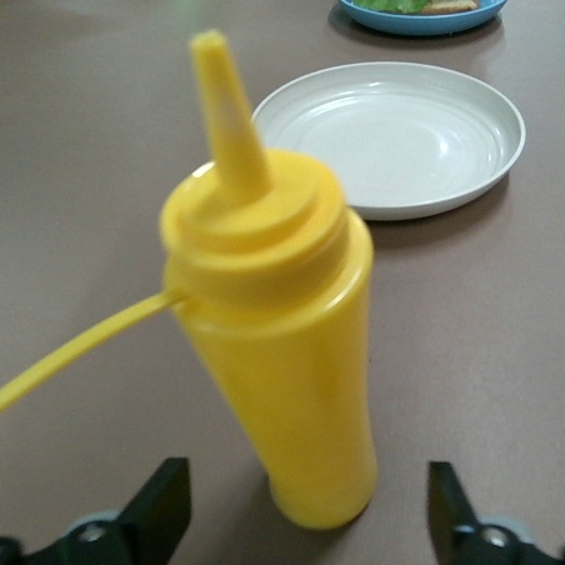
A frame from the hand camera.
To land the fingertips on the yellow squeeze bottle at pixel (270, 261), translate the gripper 0.2 in to the left, 3.0 in up and 2.5 in back.
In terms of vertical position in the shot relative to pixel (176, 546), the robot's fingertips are further up.
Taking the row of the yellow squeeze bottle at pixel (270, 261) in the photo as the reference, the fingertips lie below it.
